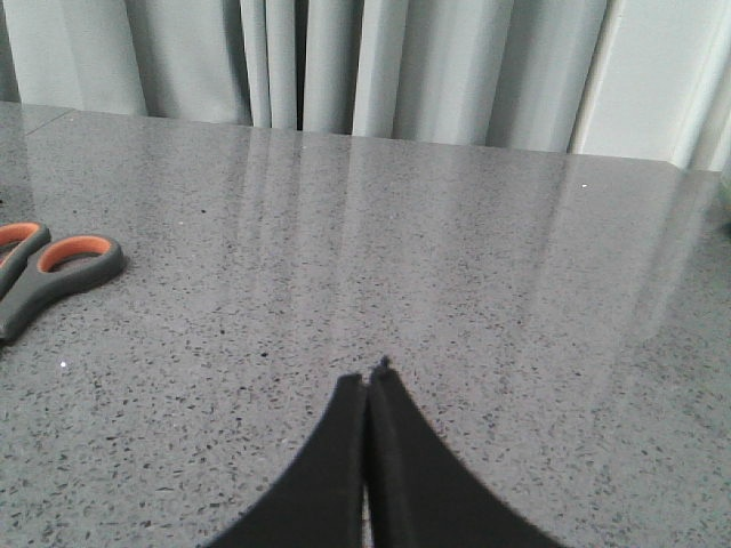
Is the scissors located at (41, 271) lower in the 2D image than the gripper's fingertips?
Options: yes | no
no
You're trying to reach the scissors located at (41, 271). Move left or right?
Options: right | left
left
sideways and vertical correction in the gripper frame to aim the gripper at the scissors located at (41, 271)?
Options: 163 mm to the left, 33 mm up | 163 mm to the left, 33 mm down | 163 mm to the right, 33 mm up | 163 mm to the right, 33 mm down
163 mm to the left, 33 mm down
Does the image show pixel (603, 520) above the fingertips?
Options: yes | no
no
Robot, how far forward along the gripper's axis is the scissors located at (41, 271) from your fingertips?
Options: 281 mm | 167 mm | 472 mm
167 mm
